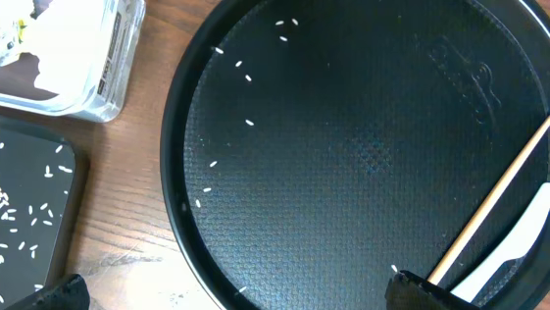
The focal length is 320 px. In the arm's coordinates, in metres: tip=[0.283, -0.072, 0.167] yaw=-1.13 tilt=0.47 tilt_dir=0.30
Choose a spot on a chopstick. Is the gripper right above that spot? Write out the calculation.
Chopstick: pixel (505, 180)
Where the gripper would land: (221, 220)
Gap right in the picture ≈ 0.249 m
Gap up in the picture ≈ 0.036 m
Picture right, in the arm's axes = (cos(yaw), sin(yaw)) = (cos(-1.13), sin(-1.13)) = (0.427, -0.904)
Picture up, in the arm's axes = (-sin(yaw), cos(yaw)) = (0.904, 0.427)
Move = gap right × picture right + gap up × picture up = 0.249 × (0.427, -0.904) + 0.036 × (0.904, 0.427) = (0.139, -0.210) m
Target = tip + move = (0.283, -0.072) + (0.139, -0.210) = (0.422, -0.282) m
Distance to move = √(0.139² + (-0.210)²) = 0.252 m
Lined up (within 0.02 m)? 0.252 ≥ 0.02, so no
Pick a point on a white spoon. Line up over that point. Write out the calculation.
White spoon: pixel (514, 248)
Where the gripper would land: (221, 220)
Gap right in the picture ≈ 0.255 m
Gap up in the picture ≈ -0.023 m
Picture right, in the arm's axes = (cos(yaw), sin(yaw)) = (cos(-1.13), sin(-1.13)) = (0.427, -0.904)
Picture up, in the arm's axes = (-sin(yaw), cos(yaw)) = (0.904, 0.427)
Move = gap right × picture right + gap up × picture up = 0.255 × (0.427, -0.904) + (-0.023) × (0.904, 0.427) = (0.088, -0.240) m
Target = tip + move = (0.283, -0.072) + (0.088, -0.240) = (0.371, -0.312) m
Distance to move = √(0.088² + (-0.240)²) = 0.256 m
Lined up already (within 0.02 m)? 0.256 ≥ 0.02, so no
